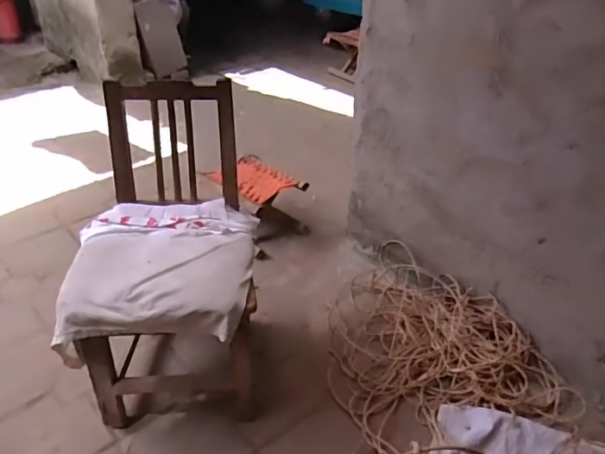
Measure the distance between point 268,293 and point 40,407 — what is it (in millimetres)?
623

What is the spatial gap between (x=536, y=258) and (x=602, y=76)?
43.7 cm

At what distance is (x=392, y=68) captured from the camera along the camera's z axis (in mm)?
1252

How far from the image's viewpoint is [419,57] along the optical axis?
1185 mm

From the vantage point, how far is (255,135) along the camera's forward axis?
2.808 m

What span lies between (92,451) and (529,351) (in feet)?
3.287

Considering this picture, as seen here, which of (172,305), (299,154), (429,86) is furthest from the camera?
(299,154)

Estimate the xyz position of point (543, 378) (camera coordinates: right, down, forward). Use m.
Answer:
(0.573, 0.360, 1.218)

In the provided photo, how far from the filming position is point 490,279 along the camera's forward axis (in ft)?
4.190

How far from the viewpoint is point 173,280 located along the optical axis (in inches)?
36.64

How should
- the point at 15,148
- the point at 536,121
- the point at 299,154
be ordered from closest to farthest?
the point at 536,121 < the point at 15,148 < the point at 299,154

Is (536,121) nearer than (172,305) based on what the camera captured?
No

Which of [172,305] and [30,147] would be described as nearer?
[172,305]

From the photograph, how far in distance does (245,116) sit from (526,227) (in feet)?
6.257

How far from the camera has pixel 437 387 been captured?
116.9 centimetres

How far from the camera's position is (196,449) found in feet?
3.444

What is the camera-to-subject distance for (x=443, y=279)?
4.570ft

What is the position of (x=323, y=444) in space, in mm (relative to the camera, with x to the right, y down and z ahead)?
(43, 449, 1059)

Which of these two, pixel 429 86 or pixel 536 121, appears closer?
pixel 536 121

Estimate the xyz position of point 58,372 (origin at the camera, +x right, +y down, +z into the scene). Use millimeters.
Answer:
(-571, 340, 1210)

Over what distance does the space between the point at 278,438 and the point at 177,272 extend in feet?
1.387

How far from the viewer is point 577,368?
119.1 cm

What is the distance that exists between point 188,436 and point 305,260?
714mm
